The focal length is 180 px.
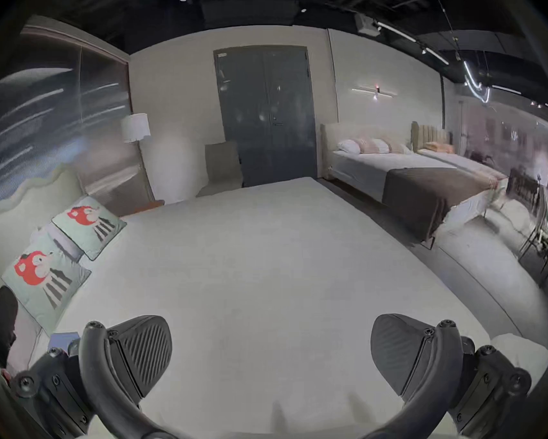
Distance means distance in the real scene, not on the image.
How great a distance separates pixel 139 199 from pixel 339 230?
2.59 m

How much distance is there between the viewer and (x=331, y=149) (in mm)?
2715

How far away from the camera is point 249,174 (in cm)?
287.3

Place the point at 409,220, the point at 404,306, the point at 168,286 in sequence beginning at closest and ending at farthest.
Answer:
1. the point at 404,306
2. the point at 168,286
3. the point at 409,220

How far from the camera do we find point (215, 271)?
57.6cm

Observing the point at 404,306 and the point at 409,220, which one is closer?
the point at 404,306

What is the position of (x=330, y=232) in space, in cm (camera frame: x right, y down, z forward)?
(22.8, 4.9, 71.4)

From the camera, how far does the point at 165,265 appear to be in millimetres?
621

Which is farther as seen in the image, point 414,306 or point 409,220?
point 409,220

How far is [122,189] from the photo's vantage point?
1.76m

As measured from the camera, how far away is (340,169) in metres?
2.52

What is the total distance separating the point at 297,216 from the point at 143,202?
241.1 cm

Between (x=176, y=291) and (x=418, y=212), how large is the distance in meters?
1.73

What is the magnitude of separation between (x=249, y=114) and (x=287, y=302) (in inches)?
107.42

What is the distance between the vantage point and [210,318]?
0.41 m

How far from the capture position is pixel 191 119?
226.3 centimetres

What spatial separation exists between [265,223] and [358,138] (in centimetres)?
257.6

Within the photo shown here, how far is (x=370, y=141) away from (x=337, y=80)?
1199 millimetres

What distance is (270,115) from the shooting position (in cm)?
253.2

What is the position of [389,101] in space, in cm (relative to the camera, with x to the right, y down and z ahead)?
(228.2, -236.6, 267.7)

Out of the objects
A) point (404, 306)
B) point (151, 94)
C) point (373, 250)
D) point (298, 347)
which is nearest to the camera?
point (298, 347)

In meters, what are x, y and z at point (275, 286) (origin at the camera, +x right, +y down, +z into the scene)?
(0.006, 0.191, 0.499)

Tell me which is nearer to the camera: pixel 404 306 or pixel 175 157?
pixel 404 306
